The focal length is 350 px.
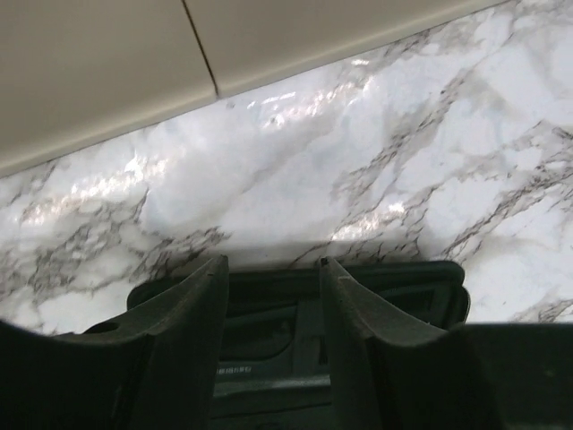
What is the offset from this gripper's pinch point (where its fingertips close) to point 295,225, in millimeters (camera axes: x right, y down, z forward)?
(10, -15, 88)

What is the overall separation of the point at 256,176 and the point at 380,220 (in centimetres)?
9.4

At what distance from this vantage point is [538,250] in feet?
0.938

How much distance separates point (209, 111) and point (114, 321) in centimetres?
15.7

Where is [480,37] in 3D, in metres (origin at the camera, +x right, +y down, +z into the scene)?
(0.130, -0.124, 0.236)

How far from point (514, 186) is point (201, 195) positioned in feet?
0.766

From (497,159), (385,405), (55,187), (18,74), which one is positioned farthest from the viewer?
(497,159)

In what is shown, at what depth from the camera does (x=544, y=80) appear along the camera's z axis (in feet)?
0.831

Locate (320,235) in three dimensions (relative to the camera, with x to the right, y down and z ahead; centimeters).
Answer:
(2.2, 1.1, 24.3)

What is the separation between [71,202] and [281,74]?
0.144 m

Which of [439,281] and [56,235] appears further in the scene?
[439,281]

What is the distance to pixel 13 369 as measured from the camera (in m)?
0.037

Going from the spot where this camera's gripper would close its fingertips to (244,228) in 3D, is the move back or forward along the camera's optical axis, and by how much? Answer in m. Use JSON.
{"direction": "forward", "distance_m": 0.082}

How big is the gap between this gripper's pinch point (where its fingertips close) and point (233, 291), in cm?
7.3

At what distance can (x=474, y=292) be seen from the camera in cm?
28.1

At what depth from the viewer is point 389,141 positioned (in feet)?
0.782

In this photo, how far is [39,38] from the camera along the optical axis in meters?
0.163

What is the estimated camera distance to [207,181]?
0.219m

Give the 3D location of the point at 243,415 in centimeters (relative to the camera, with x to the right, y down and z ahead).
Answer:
(-3.2, 13.8, 24.6)

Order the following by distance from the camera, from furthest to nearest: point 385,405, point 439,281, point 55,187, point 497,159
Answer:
point 497,159 → point 439,281 → point 55,187 → point 385,405

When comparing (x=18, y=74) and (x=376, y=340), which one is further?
(x=18, y=74)

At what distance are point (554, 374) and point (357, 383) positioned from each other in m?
0.041

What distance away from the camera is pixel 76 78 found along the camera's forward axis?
0.169 m

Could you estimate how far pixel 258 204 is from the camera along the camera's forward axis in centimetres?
22.9

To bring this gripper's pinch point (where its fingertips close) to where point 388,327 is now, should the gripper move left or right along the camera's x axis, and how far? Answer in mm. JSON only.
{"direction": "right", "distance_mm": 28}

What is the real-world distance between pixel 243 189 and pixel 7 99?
12.7 cm

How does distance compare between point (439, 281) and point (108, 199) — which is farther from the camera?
point (439, 281)
